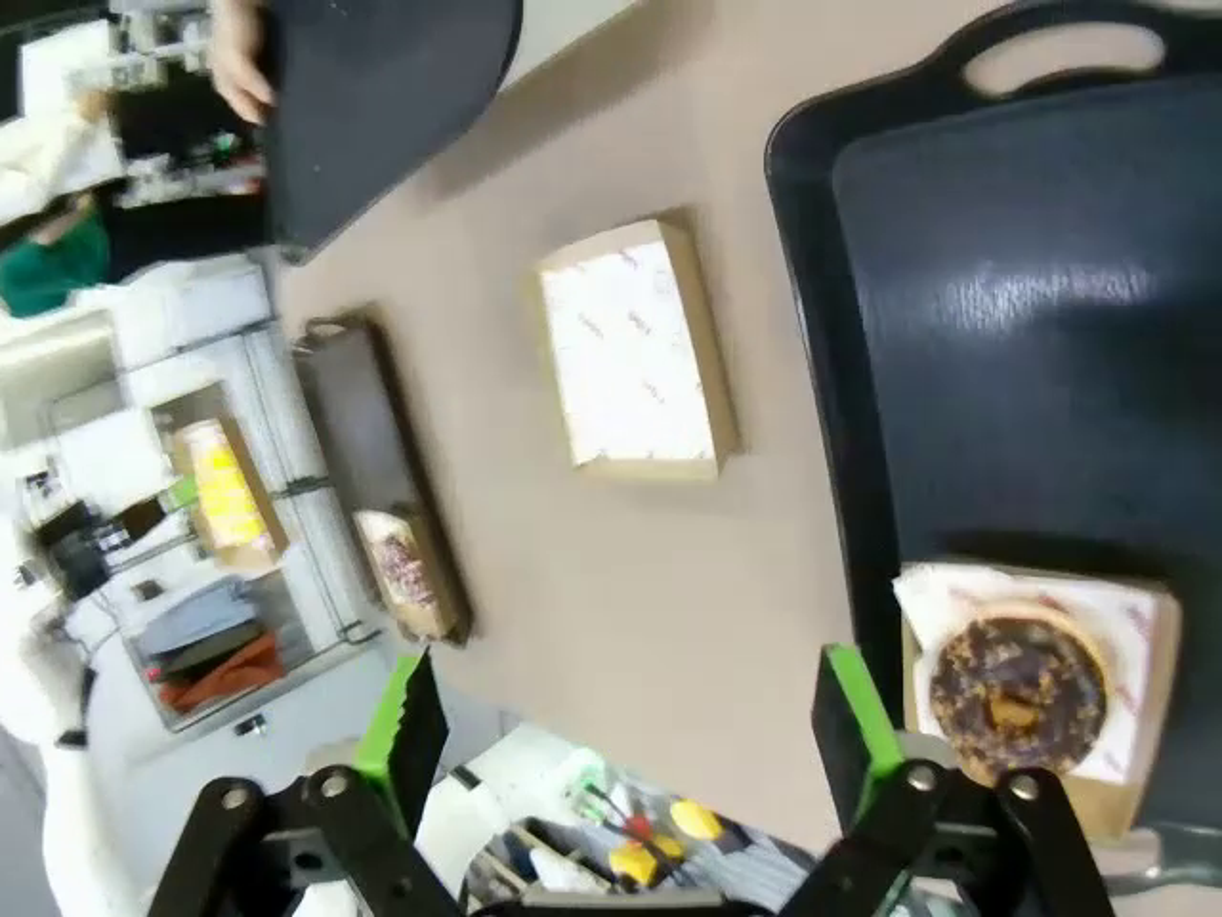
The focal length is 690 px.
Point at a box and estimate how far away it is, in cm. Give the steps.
Pixel: (631, 348)
Endpoints: (603, 231), (663, 480)
Size in pixels = √((663 − 603)² + (480 − 231)²) = 256 px
Physical size ≈ 15.3 cm
Depth = focal length × physical size ÷ size in pixels = 690 × 15.3 ÷ 256 = 41.2 cm
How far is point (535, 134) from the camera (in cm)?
41.0
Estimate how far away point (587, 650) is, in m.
0.592
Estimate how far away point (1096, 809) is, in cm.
25.4
